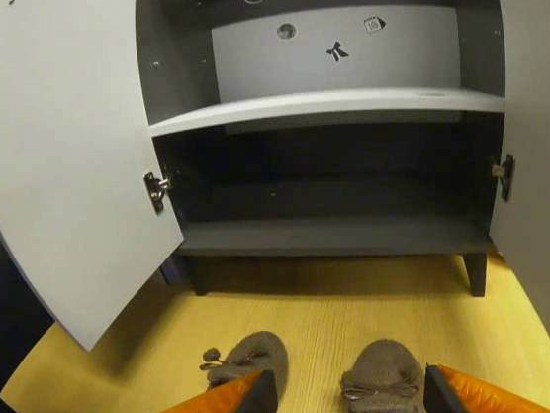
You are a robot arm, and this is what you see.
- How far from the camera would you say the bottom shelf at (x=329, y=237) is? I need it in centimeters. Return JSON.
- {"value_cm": 42.7}
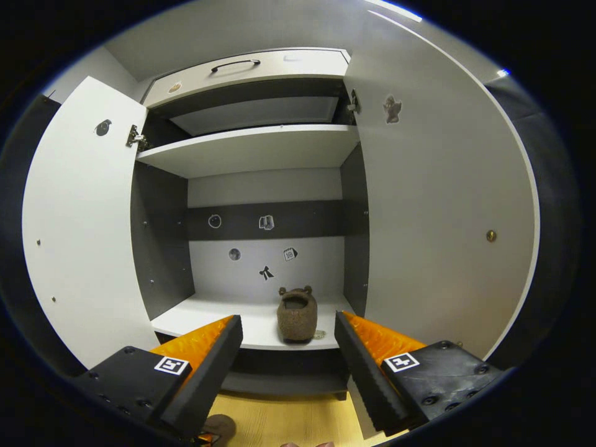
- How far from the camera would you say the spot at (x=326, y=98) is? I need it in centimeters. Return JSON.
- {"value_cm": 40.5}
